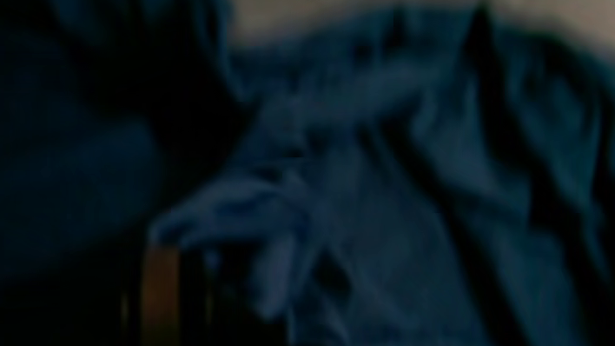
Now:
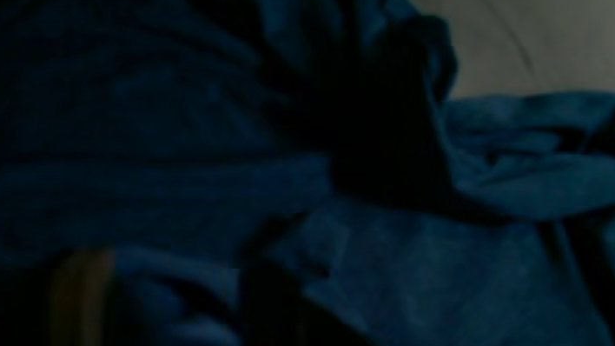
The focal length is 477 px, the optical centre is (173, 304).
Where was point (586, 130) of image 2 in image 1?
[372, 37]
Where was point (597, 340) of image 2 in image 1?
[429, 222]
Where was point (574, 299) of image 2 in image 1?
[401, 191]
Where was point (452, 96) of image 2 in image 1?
[252, 37]
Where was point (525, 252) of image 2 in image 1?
[347, 161]
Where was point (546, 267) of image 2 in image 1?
[370, 169]
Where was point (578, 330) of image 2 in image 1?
[410, 218]
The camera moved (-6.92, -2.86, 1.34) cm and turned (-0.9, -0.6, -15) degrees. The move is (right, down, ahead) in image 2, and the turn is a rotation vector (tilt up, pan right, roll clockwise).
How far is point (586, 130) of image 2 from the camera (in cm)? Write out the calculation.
Match in image 1: (372, 37)
Lens distortion: too large to triangulate
Depth ≈ 26.7 cm
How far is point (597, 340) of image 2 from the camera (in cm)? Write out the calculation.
Match in image 1: (429, 222)
Lens distortion: small
Corrected for the turn = (429, 222) rotated by (0.9, 0.6, 15) degrees = (449, 284)
Disparity in x = 449 - 597 = -148 px
Pixels from centre = 449 - 173 = 276 px
Depth = (focal length * move right - pixels from centre * move ahead) / disparity = (477 * (-6.92) - 276 * 1.34) / (-148) = (-3300.84 - 369.84) / (-148) = -3670.68 / (-148) = 24.8 cm
